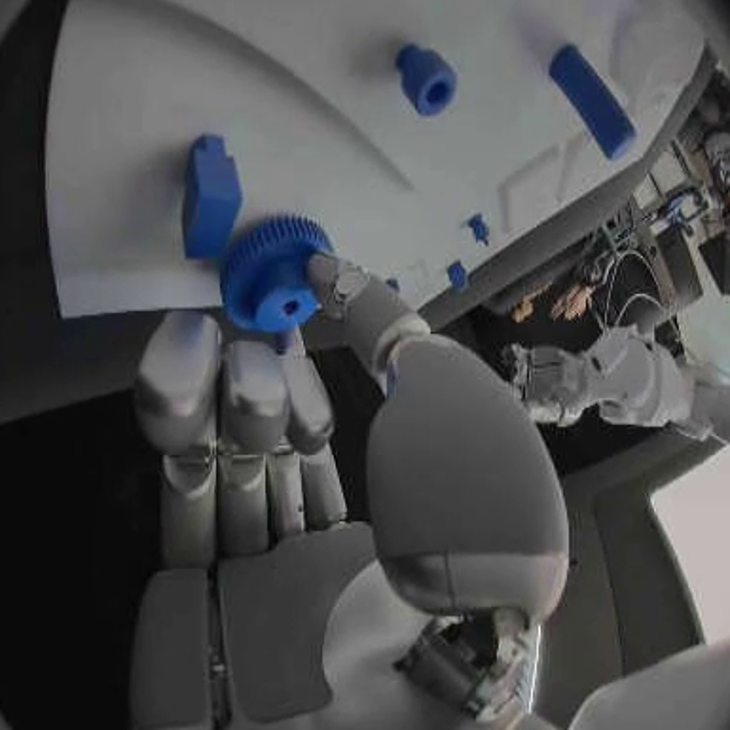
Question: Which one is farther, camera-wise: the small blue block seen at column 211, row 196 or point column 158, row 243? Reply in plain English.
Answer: Between the small blue block seen at column 211, row 196 and point column 158, row 243, the greater distance from the camera belongs to point column 158, row 243.

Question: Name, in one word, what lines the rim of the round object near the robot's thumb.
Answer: Teeth

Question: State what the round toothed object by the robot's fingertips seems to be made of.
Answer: It seems to be made of plastic.

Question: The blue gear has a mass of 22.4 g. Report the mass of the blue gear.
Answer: 22.4 g

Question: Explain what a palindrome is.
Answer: A palindrome is a word or phrase that reads the same forwards and backwards.

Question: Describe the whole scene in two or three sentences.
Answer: A grey robotic hand reaches toward a pale surface, with its thumb near a blue gear. Several other blue parts of different shapes are spread over the surface. Another robotic hand and some cables can be seen off to the right.

